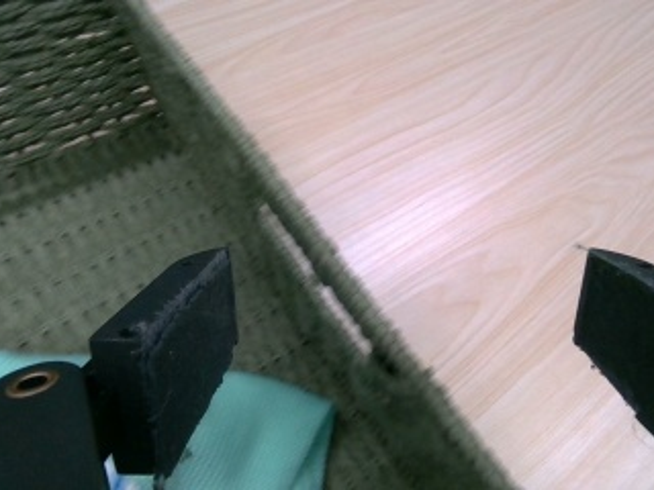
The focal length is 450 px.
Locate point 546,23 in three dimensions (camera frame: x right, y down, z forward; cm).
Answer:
(21.4, -21.6, 41.1)

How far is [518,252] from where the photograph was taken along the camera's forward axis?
0.283m

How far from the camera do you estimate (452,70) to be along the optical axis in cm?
36.8

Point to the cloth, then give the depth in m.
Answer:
(264, 437), 0.195 m

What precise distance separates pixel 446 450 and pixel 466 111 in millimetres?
284

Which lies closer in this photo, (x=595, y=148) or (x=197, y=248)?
(x=197, y=248)

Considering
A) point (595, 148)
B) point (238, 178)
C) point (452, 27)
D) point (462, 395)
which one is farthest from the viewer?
point (452, 27)

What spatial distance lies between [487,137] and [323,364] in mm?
215

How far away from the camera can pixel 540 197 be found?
307 millimetres

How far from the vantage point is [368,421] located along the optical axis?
222 mm

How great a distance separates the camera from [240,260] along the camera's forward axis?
0.875 ft

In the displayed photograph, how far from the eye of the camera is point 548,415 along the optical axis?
0.768 feet

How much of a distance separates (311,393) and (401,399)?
0.308 feet

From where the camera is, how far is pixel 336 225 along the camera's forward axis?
28.7cm

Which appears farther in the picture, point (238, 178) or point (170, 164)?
point (170, 164)

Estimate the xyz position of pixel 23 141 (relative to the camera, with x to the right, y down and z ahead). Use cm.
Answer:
(-18.1, -6.2, 28.2)

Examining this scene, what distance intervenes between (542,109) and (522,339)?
0.206 metres

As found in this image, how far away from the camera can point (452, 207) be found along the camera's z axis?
298 mm

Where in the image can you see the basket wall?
(293, 254)
